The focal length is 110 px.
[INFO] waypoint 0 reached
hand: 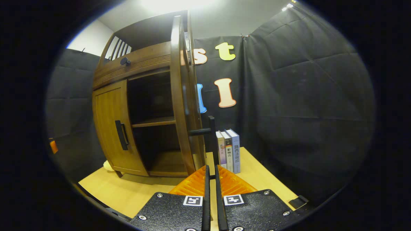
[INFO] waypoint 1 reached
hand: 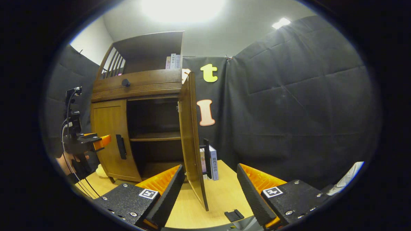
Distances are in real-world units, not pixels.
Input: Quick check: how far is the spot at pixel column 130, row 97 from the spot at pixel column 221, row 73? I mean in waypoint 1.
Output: Looks like 941 mm.
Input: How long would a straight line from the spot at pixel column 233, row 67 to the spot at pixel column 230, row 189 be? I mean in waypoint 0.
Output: Roughly 991 mm in a straight line.
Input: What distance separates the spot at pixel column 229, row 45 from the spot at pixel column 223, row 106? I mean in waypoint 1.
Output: My estimate is 931 mm.
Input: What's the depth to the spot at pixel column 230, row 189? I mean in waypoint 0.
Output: It's about 75 mm away.
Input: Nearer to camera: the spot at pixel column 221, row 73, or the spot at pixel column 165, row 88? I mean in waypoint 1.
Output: The spot at pixel column 165, row 88.
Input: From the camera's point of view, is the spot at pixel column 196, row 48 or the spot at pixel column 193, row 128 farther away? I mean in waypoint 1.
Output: The spot at pixel column 196, row 48, by depth.
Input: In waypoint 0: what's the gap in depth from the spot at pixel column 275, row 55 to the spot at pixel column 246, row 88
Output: The spot at pixel column 246, row 88 sits 332 mm further back.
